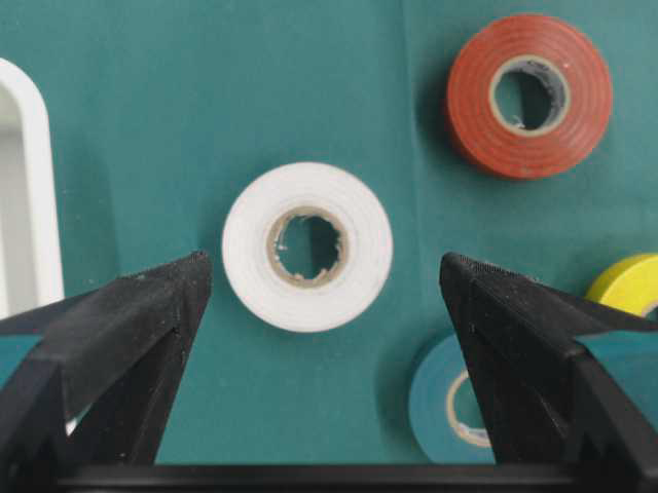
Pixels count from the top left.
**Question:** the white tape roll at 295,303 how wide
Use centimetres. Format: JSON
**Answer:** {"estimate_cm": 7.8}

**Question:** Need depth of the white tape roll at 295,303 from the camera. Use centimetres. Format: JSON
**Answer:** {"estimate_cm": 30.0}

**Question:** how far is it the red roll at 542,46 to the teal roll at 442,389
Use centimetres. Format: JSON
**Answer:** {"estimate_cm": 16.6}

